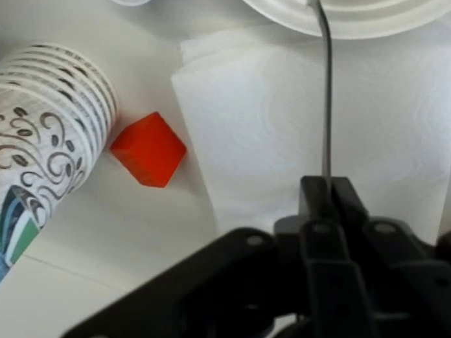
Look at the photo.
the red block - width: 49 mm.
